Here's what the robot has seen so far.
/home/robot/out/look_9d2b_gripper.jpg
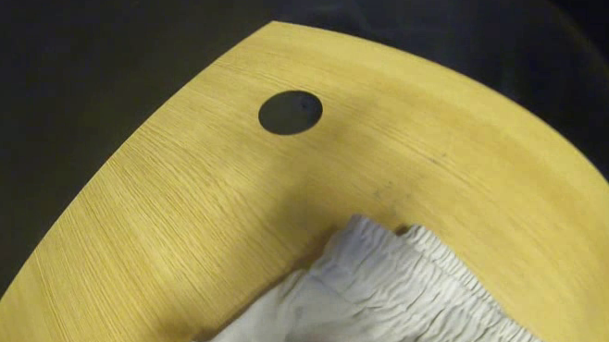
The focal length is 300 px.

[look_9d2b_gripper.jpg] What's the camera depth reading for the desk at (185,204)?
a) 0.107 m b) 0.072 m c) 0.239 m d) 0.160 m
c

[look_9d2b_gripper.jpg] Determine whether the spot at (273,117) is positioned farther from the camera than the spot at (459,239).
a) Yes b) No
a

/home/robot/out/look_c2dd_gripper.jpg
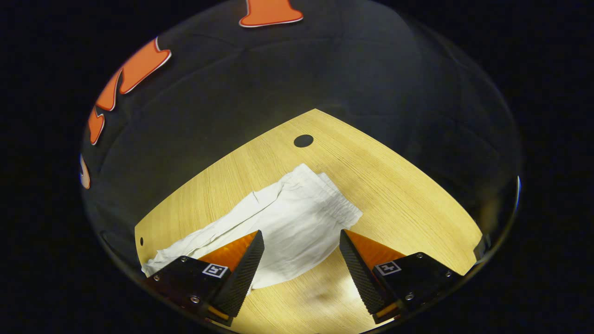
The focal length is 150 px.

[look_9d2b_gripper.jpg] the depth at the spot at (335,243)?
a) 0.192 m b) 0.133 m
a

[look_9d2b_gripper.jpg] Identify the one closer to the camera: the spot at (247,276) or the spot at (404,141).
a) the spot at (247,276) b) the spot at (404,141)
a

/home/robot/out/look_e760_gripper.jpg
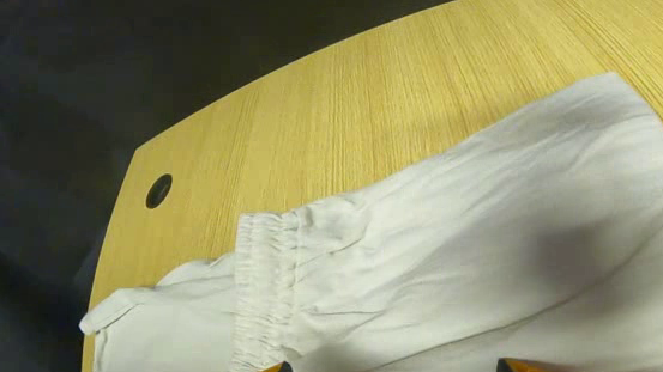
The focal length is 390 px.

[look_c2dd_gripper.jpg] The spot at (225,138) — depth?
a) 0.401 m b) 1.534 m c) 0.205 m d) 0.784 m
a

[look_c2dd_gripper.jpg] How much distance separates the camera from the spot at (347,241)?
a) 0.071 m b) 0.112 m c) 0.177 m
b

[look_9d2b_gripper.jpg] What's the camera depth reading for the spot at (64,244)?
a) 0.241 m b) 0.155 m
a

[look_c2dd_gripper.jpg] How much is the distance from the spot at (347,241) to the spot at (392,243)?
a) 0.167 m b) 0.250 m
a

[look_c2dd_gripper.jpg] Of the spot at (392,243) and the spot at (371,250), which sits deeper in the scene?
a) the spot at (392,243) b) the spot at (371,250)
a

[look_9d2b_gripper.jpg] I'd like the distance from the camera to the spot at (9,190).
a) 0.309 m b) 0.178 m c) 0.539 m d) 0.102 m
b

